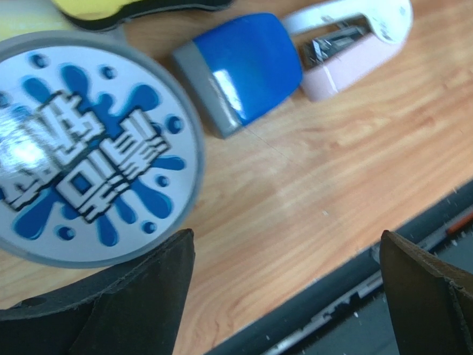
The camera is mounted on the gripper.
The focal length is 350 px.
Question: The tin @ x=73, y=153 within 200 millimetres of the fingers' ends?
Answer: Yep

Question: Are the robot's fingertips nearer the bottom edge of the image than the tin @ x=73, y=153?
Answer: Yep

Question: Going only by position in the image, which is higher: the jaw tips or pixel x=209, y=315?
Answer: The jaw tips

